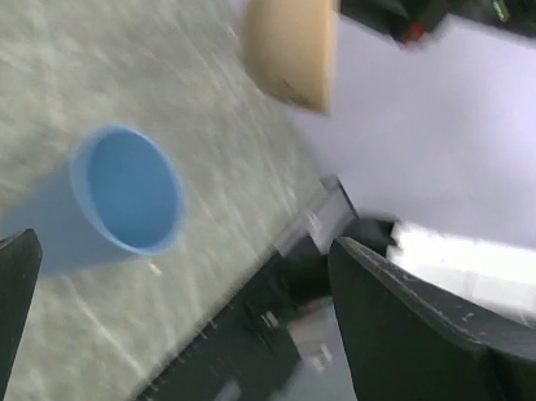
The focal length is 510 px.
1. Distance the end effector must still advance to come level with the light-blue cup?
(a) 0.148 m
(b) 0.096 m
(a)
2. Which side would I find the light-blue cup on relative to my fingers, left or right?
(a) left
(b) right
(a)
